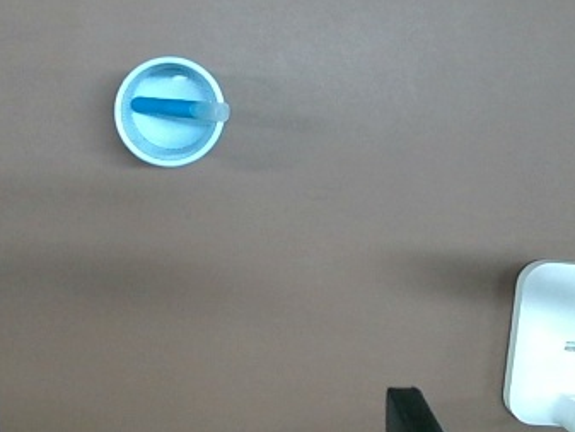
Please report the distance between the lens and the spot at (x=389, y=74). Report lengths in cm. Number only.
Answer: 64.2
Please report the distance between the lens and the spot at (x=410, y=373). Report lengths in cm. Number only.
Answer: 69.7
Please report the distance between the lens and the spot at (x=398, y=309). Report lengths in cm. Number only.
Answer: 68.4
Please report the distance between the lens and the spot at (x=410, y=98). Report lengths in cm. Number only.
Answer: 64.9
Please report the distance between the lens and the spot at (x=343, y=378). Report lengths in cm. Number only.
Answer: 69.0
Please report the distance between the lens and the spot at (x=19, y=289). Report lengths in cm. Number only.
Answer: 63.5
